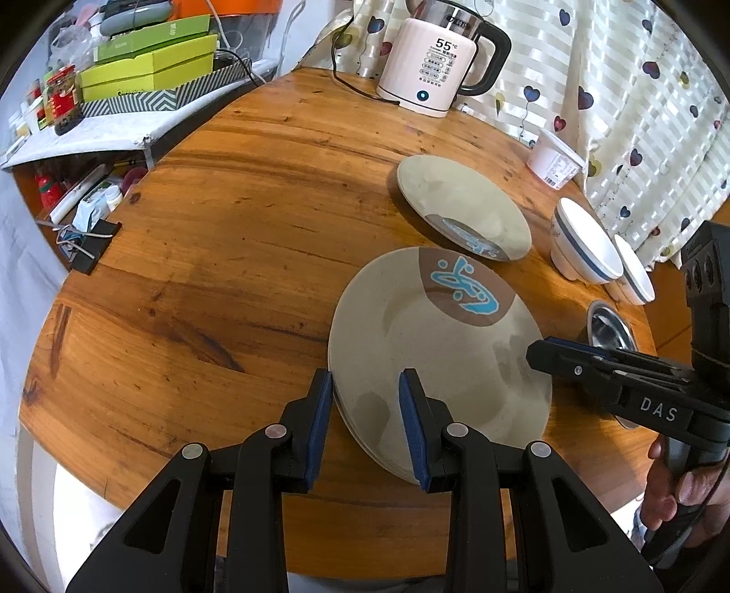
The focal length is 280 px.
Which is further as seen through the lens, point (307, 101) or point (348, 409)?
point (307, 101)

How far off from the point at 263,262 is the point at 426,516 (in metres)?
0.182

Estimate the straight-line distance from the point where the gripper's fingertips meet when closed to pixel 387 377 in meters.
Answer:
0.012

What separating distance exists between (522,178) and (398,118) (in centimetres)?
22.8

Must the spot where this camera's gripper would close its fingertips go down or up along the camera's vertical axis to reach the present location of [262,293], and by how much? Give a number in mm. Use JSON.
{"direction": "up", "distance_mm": 42}

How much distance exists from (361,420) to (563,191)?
2.044 feet

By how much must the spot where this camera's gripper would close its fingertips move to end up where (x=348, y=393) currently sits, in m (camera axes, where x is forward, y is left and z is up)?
(-0.018, 0.006, -0.001)

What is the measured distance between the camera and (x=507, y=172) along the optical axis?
0.372 meters

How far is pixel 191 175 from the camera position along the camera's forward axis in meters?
0.198

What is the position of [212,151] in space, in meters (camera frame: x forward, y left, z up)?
(0.220, 0.151, 0.154)

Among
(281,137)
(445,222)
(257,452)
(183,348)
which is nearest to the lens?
(257,452)

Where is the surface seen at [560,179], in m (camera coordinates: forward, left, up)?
(0.394, -0.374, 0.240)

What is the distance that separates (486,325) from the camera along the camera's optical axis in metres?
0.168

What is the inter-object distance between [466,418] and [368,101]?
18.45 inches

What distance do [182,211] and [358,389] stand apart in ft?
0.612

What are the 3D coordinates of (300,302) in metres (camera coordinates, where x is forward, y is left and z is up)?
(0.166, 0.037, 0.002)

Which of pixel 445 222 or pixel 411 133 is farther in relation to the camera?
pixel 411 133

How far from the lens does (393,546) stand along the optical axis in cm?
10.7

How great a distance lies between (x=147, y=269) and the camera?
14.7 cm

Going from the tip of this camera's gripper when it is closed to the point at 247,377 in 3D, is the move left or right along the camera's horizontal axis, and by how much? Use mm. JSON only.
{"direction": "left", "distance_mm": 61}

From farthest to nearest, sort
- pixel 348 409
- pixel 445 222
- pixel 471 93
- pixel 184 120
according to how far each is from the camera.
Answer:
pixel 471 93
pixel 184 120
pixel 445 222
pixel 348 409

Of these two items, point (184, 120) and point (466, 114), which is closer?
point (184, 120)

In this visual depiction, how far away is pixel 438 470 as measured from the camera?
0.064 metres

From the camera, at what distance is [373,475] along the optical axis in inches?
4.97

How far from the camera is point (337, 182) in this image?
0.233 metres

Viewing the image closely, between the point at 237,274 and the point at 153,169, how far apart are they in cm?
17.1

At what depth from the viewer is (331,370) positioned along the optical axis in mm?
115
